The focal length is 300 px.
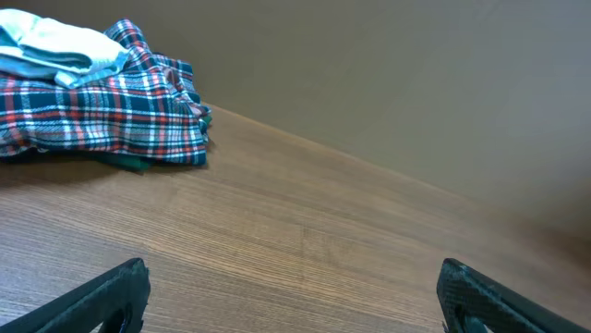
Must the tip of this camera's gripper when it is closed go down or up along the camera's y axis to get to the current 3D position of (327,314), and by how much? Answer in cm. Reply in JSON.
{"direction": "down", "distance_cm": 11.1}

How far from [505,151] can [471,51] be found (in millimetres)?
240

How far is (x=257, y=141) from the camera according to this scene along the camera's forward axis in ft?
1.768

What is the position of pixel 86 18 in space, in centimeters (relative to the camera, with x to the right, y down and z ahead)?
(-37.1, -26.3, 52.0)

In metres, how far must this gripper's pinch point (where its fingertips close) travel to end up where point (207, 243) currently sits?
0.240

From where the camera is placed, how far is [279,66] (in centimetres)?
55.4

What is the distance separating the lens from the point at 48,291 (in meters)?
0.220

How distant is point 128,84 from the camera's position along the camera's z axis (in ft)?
1.144

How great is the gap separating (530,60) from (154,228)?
0.662 metres

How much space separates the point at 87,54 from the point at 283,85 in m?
0.320

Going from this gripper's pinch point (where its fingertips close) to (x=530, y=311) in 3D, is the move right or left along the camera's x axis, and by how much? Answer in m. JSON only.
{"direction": "right", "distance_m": 0.050}

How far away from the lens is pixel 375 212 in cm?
49.3

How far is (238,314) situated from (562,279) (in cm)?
61.8

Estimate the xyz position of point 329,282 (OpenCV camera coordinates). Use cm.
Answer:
(3.4, 12.7, 33.1)

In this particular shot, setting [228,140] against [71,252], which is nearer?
[71,252]

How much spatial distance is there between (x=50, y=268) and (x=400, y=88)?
0.563 meters

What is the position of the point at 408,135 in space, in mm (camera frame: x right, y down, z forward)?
(229, -67, 619)

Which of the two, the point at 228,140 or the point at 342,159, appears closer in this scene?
the point at 228,140

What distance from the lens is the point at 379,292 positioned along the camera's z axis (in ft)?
1.140

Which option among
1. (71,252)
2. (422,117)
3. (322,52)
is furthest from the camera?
(422,117)

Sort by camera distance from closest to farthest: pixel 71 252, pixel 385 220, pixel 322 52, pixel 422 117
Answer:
pixel 71 252
pixel 385 220
pixel 322 52
pixel 422 117

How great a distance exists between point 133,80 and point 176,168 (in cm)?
11.7

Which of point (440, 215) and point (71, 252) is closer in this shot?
point (71, 252)

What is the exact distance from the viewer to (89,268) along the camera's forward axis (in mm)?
244

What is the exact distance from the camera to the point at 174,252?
288mm

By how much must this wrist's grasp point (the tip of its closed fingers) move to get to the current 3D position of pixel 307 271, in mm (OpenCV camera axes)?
(12, 81, 238)

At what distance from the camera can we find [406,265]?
0.410m
